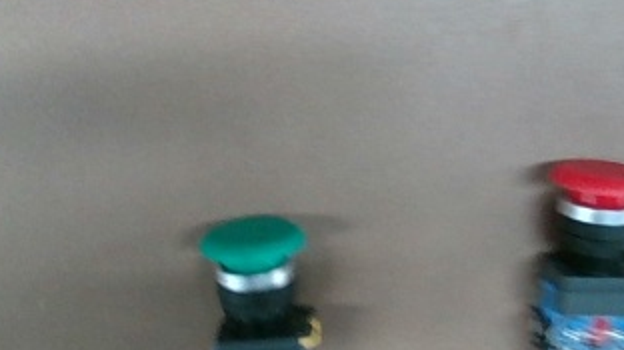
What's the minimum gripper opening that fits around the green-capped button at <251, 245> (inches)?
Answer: 1.5
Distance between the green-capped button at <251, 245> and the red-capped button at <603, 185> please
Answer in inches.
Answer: 5.0
